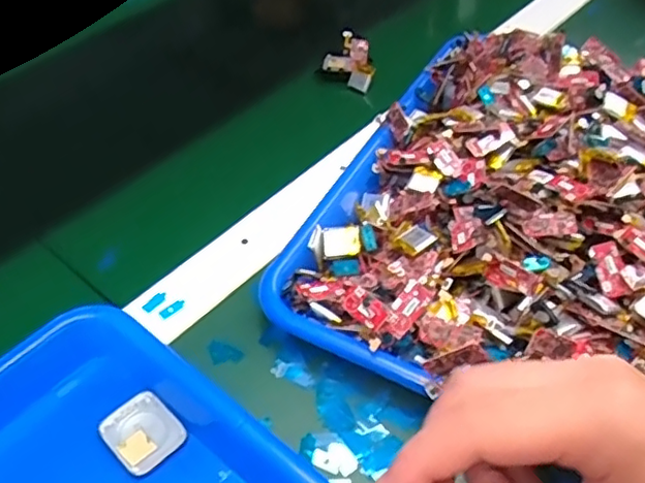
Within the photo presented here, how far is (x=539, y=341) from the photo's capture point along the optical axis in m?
0.30

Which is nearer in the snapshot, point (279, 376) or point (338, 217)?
point (279, 376)

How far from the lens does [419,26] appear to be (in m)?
1.40

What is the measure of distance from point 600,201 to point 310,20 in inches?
40.73

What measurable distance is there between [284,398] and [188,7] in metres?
1.78

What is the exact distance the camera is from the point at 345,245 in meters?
0.37

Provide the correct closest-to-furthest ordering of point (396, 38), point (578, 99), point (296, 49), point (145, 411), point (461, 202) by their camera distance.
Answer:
point (145, 411), point (461, 202), point (578, 99), point (296, 49), point (396, 38)

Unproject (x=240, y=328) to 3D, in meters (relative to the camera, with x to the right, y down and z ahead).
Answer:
(-0.049, 0.052, 0.372)

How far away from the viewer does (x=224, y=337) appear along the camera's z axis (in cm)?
36.8

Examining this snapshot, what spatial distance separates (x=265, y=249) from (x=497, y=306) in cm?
15.0

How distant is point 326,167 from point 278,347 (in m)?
0.15

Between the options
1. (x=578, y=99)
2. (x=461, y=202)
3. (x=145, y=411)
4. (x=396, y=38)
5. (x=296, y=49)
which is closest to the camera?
(x=145, y=411)

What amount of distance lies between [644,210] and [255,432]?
26.2cm

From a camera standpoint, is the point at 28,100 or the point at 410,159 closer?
the point at 410,159

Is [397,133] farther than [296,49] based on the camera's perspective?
No

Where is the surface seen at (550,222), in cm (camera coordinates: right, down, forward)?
(13.2, -1.1, 36.3)

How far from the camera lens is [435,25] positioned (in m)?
1.38

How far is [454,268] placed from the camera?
1.174 ft

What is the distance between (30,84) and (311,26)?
65.2 centimetres

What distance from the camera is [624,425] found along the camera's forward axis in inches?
7.21

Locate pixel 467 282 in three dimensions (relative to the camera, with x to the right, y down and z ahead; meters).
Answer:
(0.083, 0.023, 0.359)

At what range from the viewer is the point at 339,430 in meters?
0.33

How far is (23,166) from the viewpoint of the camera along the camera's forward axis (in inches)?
55.88
